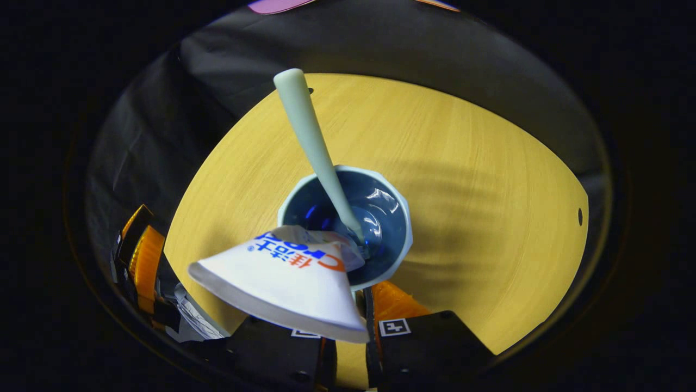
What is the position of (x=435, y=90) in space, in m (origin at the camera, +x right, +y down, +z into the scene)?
(0.193, -0.278, 0.277)

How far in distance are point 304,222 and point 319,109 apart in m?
0.28

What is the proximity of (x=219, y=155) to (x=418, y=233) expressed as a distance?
0.43 meters

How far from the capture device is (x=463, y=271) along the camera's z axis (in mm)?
168

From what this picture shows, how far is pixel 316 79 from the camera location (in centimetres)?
33.2

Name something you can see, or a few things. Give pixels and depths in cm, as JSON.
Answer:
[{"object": "pale green toothbrush", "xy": [312, 141], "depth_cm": 7.2}]

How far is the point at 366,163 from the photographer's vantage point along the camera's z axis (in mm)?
239

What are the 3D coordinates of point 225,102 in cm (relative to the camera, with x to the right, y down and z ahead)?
(-57.4, -51.7, 52.4)

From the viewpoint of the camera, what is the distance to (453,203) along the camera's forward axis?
200mm

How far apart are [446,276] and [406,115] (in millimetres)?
290

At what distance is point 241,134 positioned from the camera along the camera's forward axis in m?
0.31

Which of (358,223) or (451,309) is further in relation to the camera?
(451,309)

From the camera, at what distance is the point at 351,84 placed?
1.011 ft

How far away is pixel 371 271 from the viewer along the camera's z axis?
0.10 meters

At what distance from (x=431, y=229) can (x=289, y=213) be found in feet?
0.56

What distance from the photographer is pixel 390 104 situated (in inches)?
10.77

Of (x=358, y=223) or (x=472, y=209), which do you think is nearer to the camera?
(x=358, y=223)

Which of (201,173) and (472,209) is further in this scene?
(201,173)
